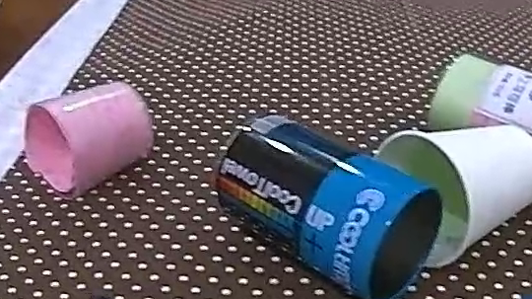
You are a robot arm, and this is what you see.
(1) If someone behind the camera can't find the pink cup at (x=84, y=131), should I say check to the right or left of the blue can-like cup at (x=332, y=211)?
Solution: left
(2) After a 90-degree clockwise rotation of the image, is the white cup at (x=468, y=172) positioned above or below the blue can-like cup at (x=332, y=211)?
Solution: below
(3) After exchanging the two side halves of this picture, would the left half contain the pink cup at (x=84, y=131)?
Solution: no
